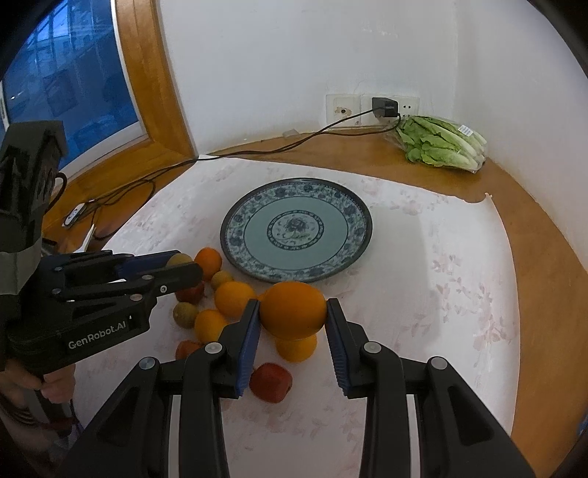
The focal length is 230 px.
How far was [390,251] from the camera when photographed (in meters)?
0.234

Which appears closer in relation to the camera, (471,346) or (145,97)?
(471,346)

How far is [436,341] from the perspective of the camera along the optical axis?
162 millimetres

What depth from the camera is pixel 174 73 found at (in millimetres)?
327

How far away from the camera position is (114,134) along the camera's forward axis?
0.445 meters

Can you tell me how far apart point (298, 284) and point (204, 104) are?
489mm

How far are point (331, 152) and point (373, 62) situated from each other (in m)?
0.283

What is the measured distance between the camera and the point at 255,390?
0.455 ft

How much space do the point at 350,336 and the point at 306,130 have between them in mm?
525

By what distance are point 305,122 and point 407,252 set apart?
41.1cm

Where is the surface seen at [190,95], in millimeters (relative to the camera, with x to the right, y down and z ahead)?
(-230, -335, 378)

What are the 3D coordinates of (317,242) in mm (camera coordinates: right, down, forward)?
(25, -5, 250)

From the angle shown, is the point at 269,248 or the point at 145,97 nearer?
the point at 269,248

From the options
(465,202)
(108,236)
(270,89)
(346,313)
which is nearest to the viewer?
(346,313)

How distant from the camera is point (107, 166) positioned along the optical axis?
41.9cm

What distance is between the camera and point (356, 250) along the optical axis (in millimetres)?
224

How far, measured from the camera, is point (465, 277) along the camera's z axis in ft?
0.645
